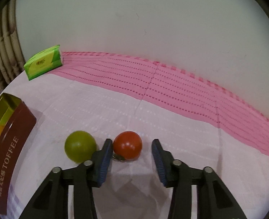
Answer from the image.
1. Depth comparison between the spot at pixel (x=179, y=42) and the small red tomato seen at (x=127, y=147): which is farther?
the spot at pixel (x=179, y=42)
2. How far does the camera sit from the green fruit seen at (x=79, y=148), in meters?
0.093 m
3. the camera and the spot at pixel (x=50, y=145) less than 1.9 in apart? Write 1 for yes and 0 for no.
0
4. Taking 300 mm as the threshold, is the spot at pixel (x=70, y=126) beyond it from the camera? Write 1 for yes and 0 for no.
0
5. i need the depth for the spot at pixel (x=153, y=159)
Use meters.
0.117 m
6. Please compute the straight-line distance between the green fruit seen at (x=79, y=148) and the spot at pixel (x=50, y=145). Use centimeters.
6.8 cm
